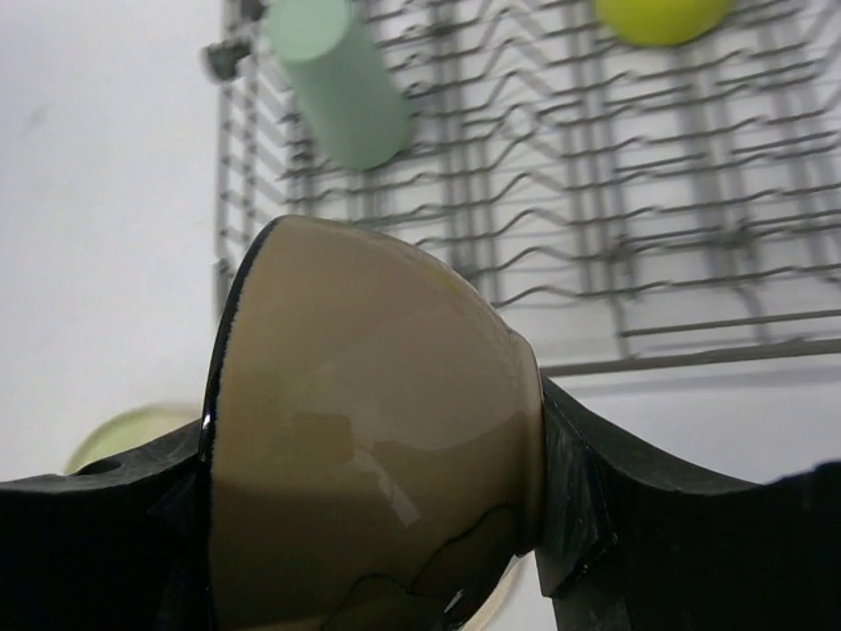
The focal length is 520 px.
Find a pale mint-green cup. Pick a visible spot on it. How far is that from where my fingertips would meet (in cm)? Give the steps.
Where the fingertips would meet: pixel (412, 377), depth ~ 14.9 cm
Pale mint-green cup: pixel (355, 111), depth ~ 38.2 cm
Ahead = object depth - fingertip depth = 38.2 - 14.9 = 23.3 cm
Right of the fingertips ~ -5.0 cm
Down from the fingertips ~ -16.8 cm
Distance = sqrt(ahead**2 + right**2 + down**2) = sqrt(23.3**2 + (-5.0)**2 + (-16.8)**2) = 29.2 cm
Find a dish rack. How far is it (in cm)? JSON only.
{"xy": [637, 200], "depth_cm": 39.8}
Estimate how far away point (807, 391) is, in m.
0.352
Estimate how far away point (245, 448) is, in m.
0.079
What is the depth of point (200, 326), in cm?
47.2
